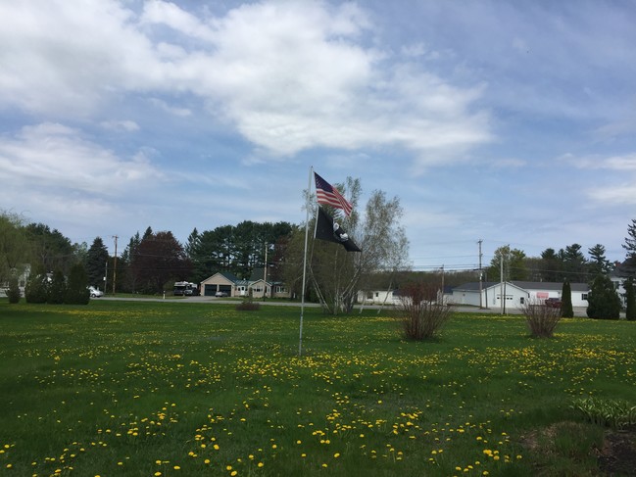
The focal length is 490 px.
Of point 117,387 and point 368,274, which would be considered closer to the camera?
point 117,387

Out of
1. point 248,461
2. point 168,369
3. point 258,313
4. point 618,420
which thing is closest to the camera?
point 248,461

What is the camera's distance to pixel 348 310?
40.7 m

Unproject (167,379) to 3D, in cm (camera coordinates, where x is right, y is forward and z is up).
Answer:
(-287, 933, -268)

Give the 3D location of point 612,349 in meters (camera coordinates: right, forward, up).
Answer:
(8.64, 14.39, -3.25)

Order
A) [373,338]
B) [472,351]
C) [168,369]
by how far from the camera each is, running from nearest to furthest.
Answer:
[168,369], [472,351], [373,338]

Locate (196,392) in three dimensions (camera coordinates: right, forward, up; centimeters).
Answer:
(-205, 830, -260)

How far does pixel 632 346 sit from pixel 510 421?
460 inches

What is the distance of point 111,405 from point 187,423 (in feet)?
5.55

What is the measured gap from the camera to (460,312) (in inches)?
1959

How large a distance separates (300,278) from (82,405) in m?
36.1

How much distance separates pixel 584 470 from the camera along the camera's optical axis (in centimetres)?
445

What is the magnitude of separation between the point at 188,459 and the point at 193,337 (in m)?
13.2

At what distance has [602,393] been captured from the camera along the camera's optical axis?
8328 millimetres

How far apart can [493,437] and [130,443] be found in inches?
165

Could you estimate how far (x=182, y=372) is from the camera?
33.0 feet

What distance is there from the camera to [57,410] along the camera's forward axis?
23.1 ft

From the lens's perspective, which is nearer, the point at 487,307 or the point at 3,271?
the point at 3,271

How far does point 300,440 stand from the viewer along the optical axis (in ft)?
18.6

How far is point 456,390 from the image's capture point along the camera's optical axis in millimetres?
8531

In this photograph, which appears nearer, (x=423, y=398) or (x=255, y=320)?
(x=423, y=398)

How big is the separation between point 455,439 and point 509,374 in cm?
479

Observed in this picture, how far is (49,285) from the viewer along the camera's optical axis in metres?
43.7
